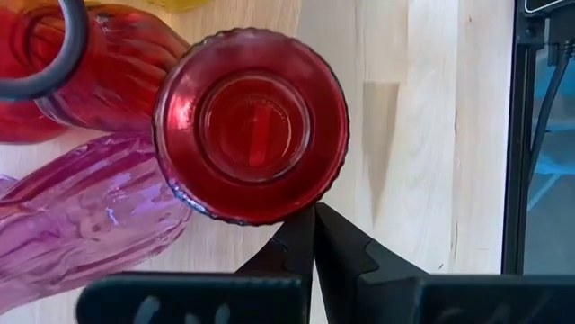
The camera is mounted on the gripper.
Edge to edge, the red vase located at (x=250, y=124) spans 6.1 cm.
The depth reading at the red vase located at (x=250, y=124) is 8.9 cm.
